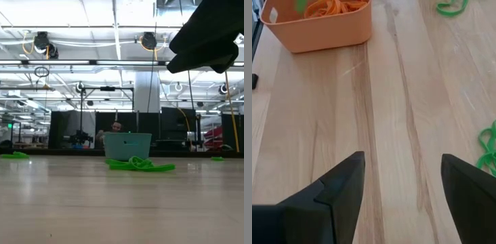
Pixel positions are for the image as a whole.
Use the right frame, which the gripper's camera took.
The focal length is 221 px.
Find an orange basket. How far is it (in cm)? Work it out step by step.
Position in the image: (319, 26)
Edges: (267, 26), (371, 26)
Size in pixels = 371 - 267 = 104 px
True size ~ 13.7 cm
Distance from the camera = focal length * true size / size in pixels = 221 * 13.7 / 104 = 29.1 cm
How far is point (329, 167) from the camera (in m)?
0.238
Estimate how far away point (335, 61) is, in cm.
32.1
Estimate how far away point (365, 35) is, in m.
0.321
